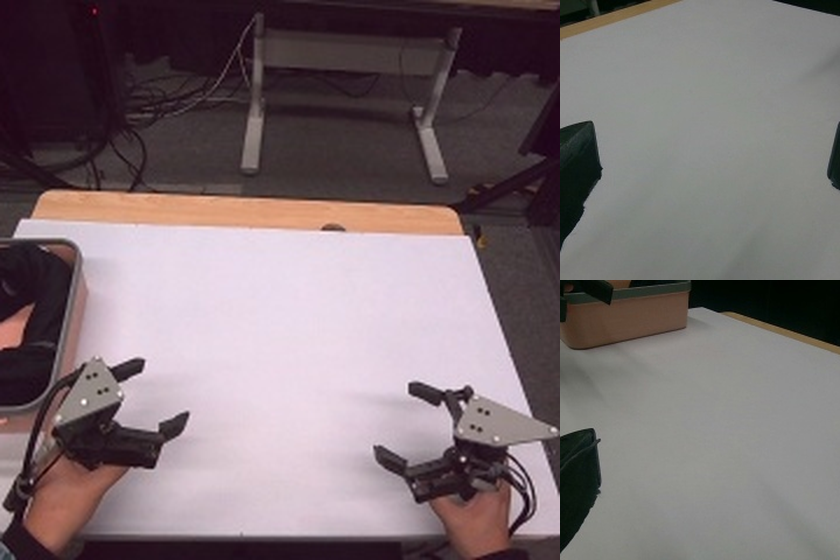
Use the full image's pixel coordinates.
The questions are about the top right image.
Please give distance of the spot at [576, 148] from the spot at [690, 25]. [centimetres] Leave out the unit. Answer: 42.6
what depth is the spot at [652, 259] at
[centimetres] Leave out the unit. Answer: 16.5
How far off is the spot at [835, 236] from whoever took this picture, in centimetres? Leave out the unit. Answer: 18.3
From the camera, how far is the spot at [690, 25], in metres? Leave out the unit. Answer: 0.449
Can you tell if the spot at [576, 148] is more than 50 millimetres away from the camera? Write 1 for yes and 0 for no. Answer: 1
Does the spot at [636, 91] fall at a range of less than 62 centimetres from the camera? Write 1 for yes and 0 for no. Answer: 1
